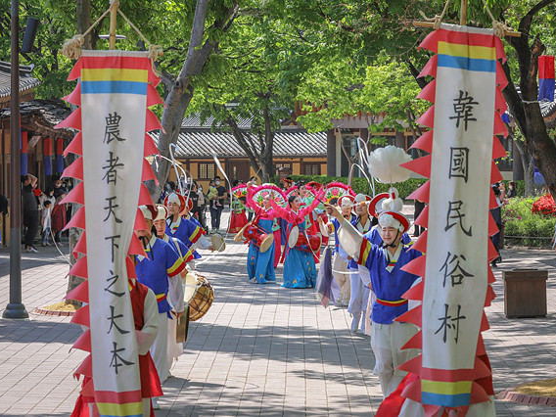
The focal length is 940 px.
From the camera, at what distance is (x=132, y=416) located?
20.4 feet

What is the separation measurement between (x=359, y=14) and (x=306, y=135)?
132 ft

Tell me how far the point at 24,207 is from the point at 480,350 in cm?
1899

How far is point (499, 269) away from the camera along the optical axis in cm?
2048

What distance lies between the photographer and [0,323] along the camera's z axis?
13.1 meters

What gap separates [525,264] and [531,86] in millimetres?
10220

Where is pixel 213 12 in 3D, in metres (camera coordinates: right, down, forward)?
(-0.99, -3.04, 14.53)

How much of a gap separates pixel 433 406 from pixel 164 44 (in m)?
20.6

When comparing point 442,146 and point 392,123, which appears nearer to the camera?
point 442,146

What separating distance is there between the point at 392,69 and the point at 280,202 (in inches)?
717

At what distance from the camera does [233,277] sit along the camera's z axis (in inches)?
795

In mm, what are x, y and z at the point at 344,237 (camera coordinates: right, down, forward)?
(570, 249, 8072)

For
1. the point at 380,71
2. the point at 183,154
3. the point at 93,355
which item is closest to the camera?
the point at 93,355

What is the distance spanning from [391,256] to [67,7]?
8734mm

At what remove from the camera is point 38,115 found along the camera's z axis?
79.7 ft

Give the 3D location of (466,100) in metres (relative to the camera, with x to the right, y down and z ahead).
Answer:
(1.28, -0.74, 6.36)

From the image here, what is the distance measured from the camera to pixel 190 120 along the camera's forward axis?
59.0m

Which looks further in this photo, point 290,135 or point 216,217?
point 290,135

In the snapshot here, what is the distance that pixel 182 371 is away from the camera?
10.1m

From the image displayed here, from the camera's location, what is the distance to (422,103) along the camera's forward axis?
34.7 meters

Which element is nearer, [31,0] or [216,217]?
[31,0]

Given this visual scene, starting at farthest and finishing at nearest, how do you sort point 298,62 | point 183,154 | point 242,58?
point 183,154 > point 242,58 > point 298,62

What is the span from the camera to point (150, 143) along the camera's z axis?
6487mm
